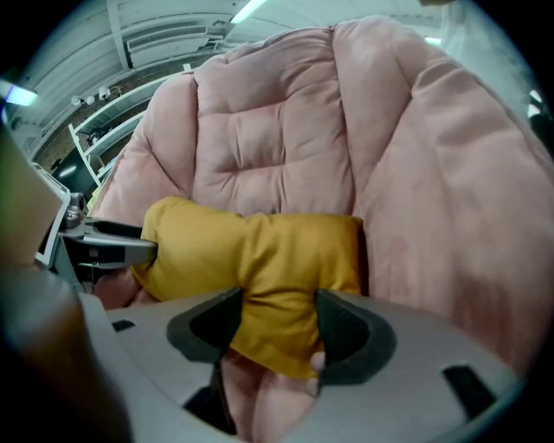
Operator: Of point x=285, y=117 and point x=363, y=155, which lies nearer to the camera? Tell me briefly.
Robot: Point x=363, y=155, I think.
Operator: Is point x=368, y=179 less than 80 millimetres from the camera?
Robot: no
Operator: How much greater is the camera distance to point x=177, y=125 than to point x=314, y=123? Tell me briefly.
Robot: 41 millimetres.
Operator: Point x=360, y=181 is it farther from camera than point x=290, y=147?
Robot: no
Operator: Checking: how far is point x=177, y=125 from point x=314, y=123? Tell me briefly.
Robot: Around 319 millimetres, point to point.
